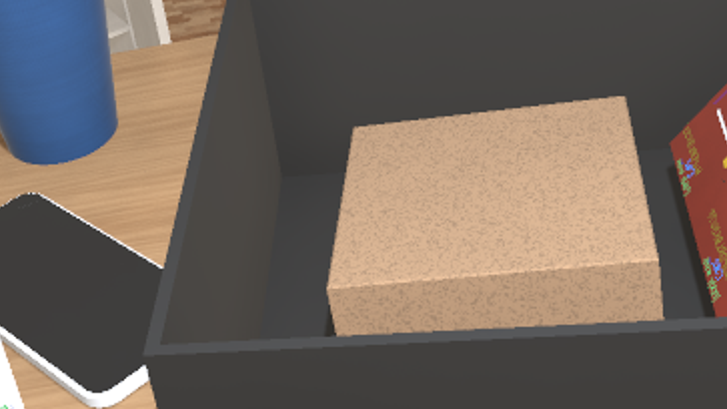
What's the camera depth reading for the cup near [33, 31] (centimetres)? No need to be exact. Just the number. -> 66
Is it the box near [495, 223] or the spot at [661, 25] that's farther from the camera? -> spot at [661, 25]
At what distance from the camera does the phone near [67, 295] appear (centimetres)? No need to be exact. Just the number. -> 62
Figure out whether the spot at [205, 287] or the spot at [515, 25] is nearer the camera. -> spot at [205, 287]
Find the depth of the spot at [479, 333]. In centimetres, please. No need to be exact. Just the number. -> 40
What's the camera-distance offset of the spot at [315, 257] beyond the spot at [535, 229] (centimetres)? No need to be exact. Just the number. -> 11
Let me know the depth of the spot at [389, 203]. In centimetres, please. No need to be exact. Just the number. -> 55
